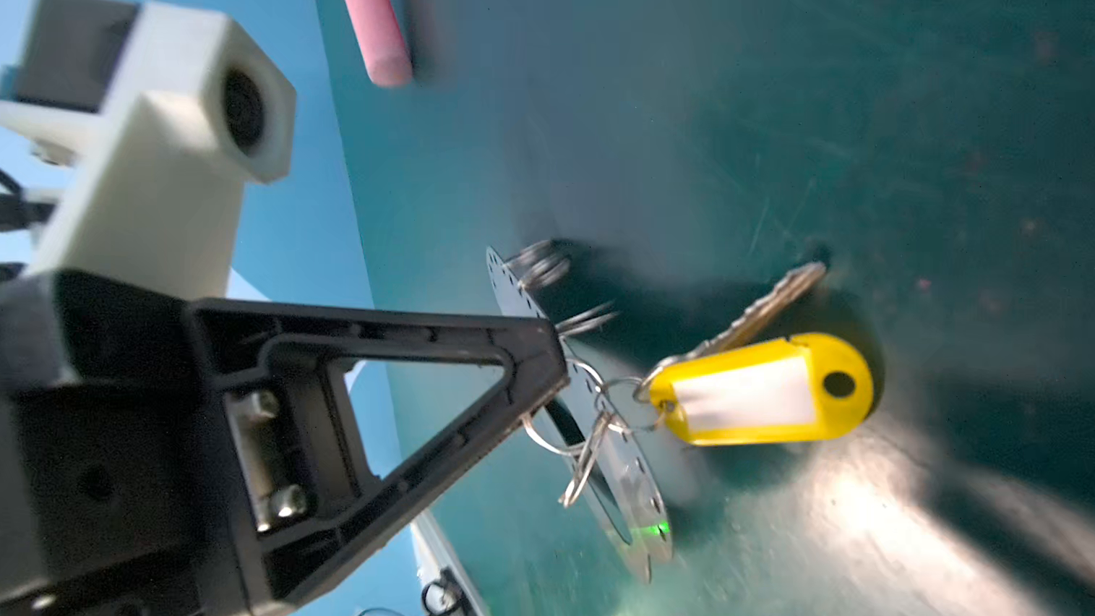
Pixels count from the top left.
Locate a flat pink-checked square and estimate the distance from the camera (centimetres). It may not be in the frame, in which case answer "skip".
skip
